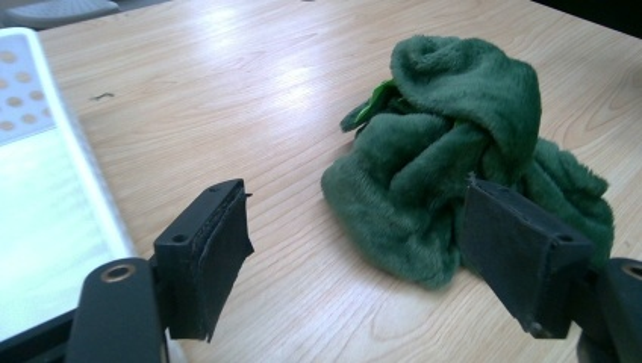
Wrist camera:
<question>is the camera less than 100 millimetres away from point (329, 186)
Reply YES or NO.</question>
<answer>NO</answer>
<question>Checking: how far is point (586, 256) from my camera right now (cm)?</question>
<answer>6.5 centimetres</answer>
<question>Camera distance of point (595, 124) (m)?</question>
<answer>0.285 metres</answer>
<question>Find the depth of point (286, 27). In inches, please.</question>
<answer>15.3 inches</answer>
